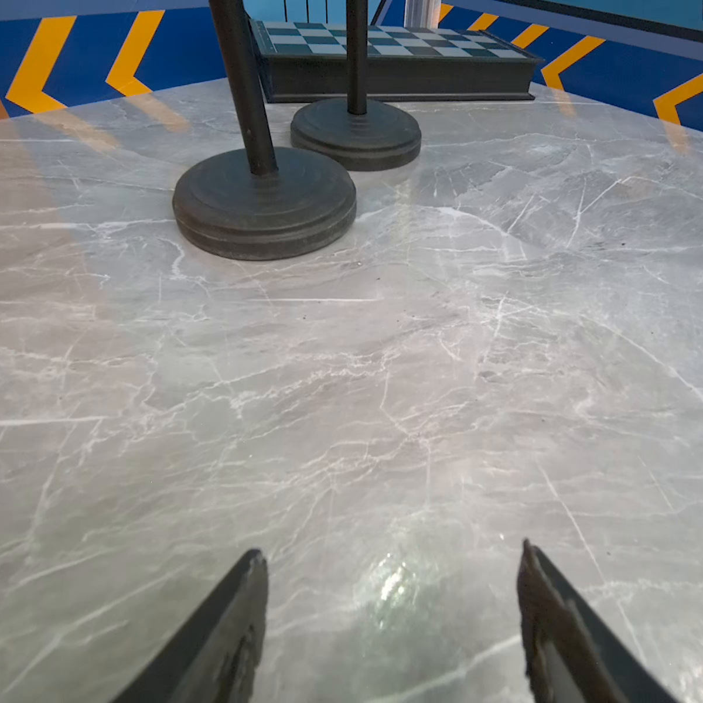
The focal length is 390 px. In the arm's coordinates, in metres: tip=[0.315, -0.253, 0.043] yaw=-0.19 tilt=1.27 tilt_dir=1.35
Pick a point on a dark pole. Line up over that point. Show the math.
Dark pole: pixel (264, 150)
Where the gripper would land: (385, 608)
Error right in the image ≈ -0.080 m
Error up in the image ≈ 0.215 m
Image right, in the arm's axes = (cos(yaw), sin(yaw)) = (cos(-0.19), sin(-0.19)) = (0.982, -0.189)
Image up, in the arm's axes = (-sin(yaw), cos(yaw)) = (0.189, 0.982)
Move = error right * image right + error up * image up = -0.080 * (0.982, -0.189) + 0.215 * (0.189, 0.982) = (-0.038, 0.226) m
New position = tip + move = (0.315, -0.253) + (-0.038, 0.226) = (0.277, -0.027) m
Length of the move = sqrt((-0.038)^2 + 0.226^2) = 0.229 m
Lined up before moving (within 0.02 m)? 0.229 >= 0.02, so no
